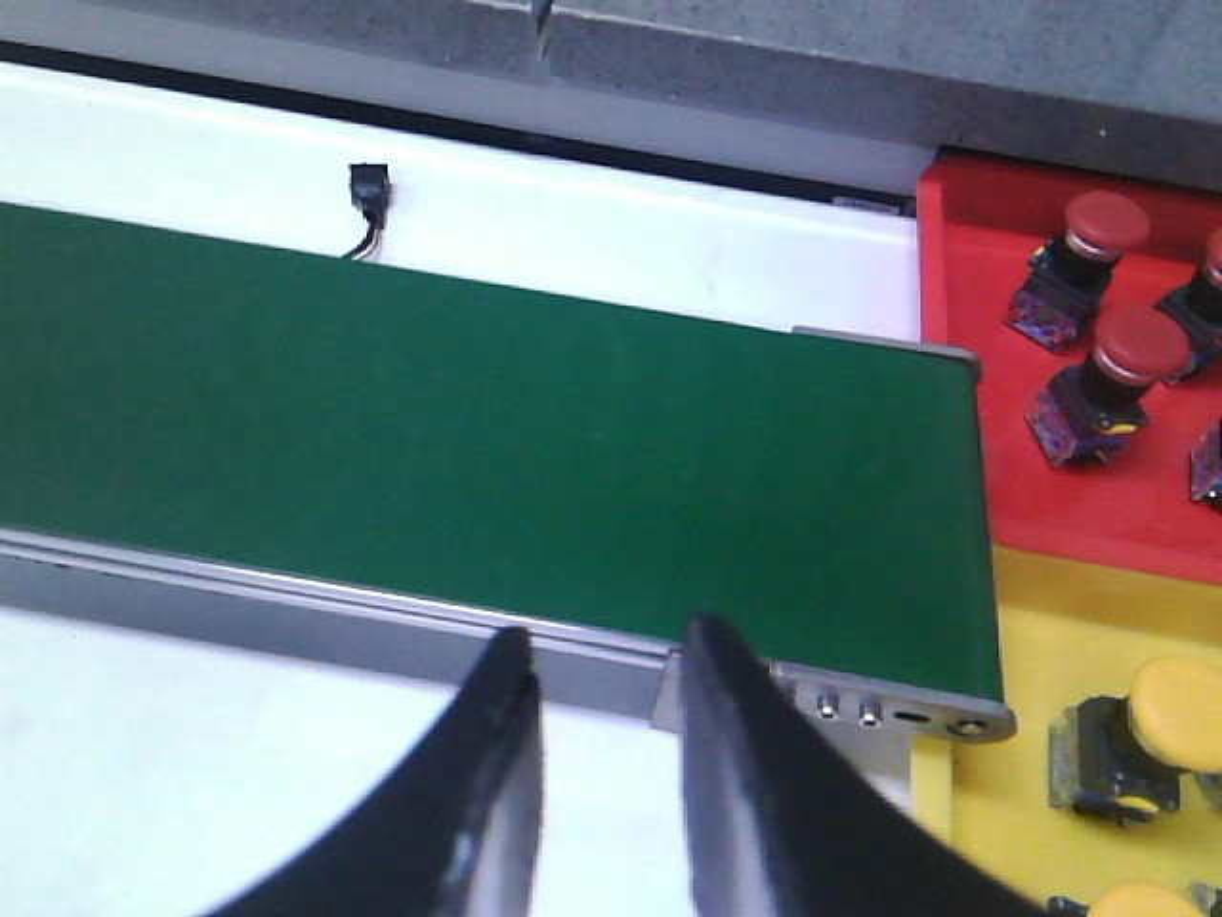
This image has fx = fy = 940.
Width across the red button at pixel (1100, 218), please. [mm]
About 36 mm.
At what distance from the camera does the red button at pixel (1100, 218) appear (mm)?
About 431 mm.
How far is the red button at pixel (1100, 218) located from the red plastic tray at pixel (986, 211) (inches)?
About 3.9 in.
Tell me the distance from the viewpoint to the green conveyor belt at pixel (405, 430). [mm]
About 348 mm.
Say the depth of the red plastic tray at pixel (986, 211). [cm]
About 52.5 cm.
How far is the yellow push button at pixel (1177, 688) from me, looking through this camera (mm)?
About 297 mm.
